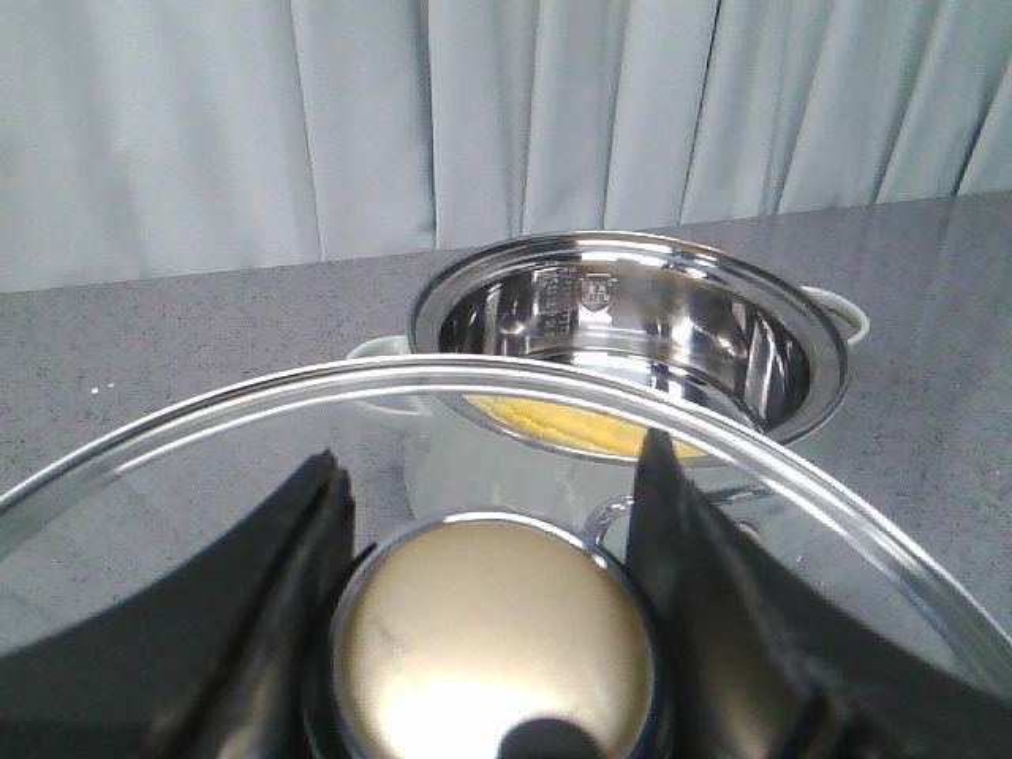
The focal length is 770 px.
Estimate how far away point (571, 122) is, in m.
0.780
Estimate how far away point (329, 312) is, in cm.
69.8
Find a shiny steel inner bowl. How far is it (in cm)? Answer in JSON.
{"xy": [675, 317], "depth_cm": 51.7}
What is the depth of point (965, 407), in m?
0.595
